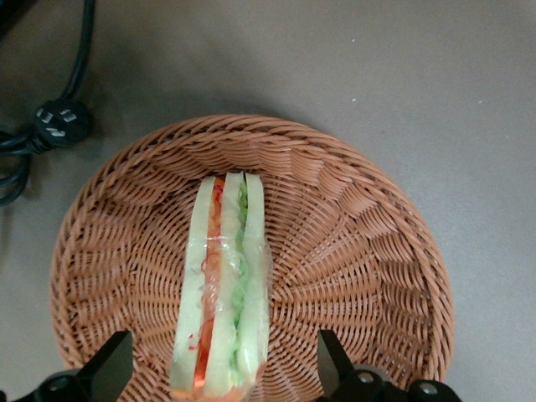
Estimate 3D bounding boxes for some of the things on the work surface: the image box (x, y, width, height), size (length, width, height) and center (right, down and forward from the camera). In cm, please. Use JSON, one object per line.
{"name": "black power plug", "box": [33, 98, 57, 55], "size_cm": [5.2, 3.0, 4.2], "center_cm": [-15.5, -5.3, 25.5]}

